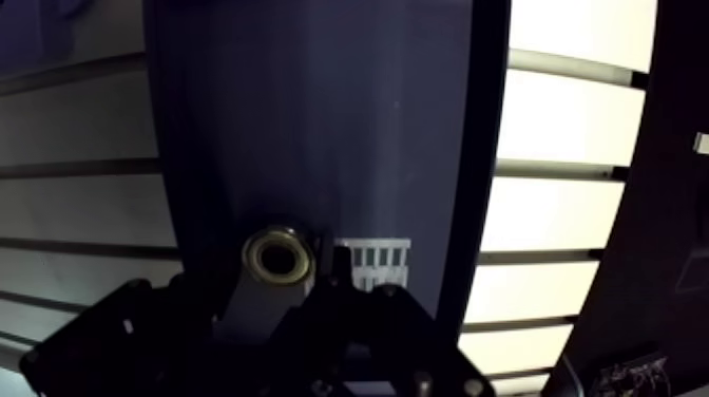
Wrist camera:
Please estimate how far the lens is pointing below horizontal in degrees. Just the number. 64
